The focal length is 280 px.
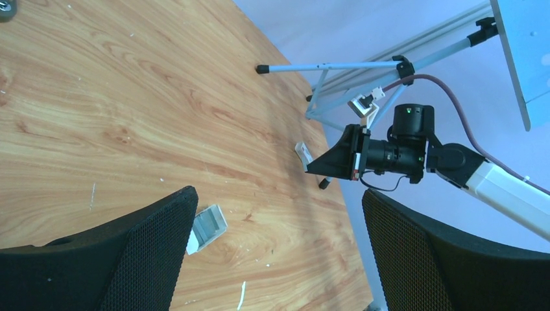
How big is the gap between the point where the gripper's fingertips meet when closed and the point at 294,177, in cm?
43.2

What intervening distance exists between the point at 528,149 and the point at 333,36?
1.894 feet

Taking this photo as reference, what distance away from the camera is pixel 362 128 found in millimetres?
490

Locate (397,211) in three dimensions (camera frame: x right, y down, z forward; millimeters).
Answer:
(45, 20, 107)

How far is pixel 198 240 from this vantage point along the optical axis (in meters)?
0.280

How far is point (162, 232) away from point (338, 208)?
2.300 ft

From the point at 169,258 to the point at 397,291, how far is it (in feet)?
0.298

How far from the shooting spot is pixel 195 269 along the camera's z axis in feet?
0.919

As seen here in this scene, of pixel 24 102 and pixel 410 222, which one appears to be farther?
pixel 24 102

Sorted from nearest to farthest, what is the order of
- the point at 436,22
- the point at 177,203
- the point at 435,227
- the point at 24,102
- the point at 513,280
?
the point at 513,280, the point at 435,227, the point at 177,203, the point at 24,102, the point at 436,22

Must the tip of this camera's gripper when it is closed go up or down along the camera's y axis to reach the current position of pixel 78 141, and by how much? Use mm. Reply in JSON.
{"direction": "up", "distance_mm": 32}

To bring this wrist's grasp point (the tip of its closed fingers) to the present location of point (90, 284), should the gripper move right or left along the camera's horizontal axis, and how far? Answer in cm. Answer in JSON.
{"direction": "left", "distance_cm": 4.5}

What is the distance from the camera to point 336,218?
725mm

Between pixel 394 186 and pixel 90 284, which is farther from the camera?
pixel 394 186

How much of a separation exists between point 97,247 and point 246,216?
1.053 ft

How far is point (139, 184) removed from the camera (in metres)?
0.259

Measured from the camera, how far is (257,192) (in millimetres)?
436

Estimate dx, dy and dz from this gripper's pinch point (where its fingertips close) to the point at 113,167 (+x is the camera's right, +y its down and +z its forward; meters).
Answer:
(-0.144, -0.011, 0.093)

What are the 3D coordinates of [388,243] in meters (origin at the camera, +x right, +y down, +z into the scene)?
(0.044, 0.035, 0.114)

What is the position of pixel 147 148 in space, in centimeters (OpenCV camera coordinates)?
(-13.4, -1.0, 28.2)

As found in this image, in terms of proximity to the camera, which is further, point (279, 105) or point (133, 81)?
point (279, 105)

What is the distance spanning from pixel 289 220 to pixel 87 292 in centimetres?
43.8

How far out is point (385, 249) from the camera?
11.6 cm

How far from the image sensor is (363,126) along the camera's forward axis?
494 mm

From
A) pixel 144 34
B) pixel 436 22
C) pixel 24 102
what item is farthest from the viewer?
pixel 436 22

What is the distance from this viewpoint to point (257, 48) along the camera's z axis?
66.5 centimetres

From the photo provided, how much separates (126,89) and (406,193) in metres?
0.755
